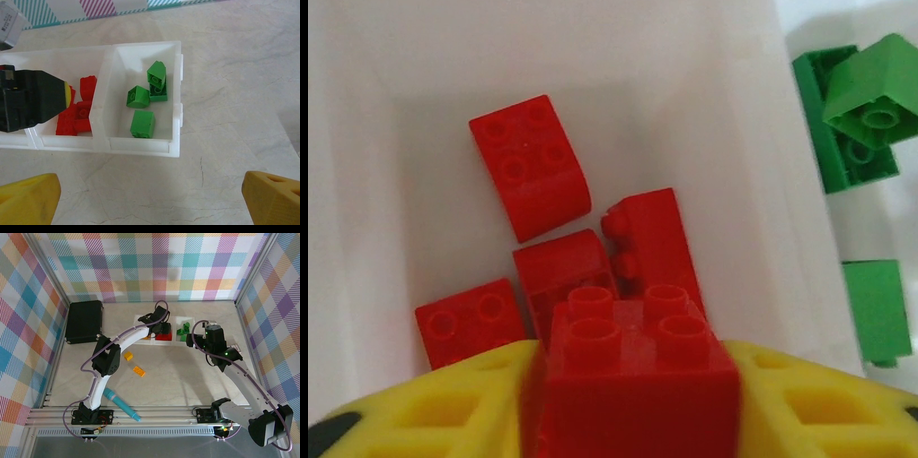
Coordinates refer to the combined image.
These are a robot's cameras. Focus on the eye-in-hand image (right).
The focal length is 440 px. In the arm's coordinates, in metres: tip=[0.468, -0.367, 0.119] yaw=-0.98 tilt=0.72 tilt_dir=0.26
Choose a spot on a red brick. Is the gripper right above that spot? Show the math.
Red brick: at (644, 361)
Going straight down, the gripper lands at: (629, 365)
Offset right in the picture ≈ -0.004 m
Offset up in the picture ≈ 0.004 m
Picture right, in the arm's axes = (cos(yaw), sin(yaw)) = (cos(-0.98), sin(-0.98)) = (0.557, -0.830)
Picture up, in the arm's axes = (-sin(yaw), cos(yaw)) = (0.830, 0.557)
Move = offset right · picture right + offset up · picture up = -0.004 · (0.557, -0.830) + 0.004 · (0.830, 0.557) = (0.001, 0.006) m
Target = tip + move = (0.468, -0.367) + (0.001, 0.006) = (0.469, -0.361) m
Length of the move = √(0.001² + 0.006²) = 0.006 m
Lined up (within 0.02 m)? 0.006 < 0.02, so yes
